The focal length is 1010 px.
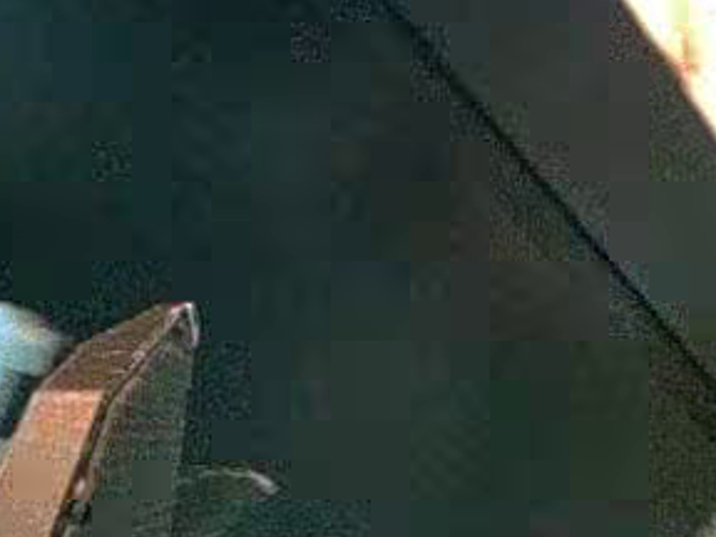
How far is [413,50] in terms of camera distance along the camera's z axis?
0.63 metres

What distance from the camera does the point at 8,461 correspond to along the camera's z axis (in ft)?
0.27

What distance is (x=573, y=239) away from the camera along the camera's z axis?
77.4 centimetres

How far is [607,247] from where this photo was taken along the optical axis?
79.4 centimetres

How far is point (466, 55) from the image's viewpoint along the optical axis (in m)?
0.66

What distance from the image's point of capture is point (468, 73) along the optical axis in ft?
2.19

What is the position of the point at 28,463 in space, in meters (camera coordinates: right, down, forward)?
(-0.025, 0.015, 0.080)

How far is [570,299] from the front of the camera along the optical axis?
789mm

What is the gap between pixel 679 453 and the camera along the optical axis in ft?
2.81

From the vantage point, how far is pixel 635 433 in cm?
83.8
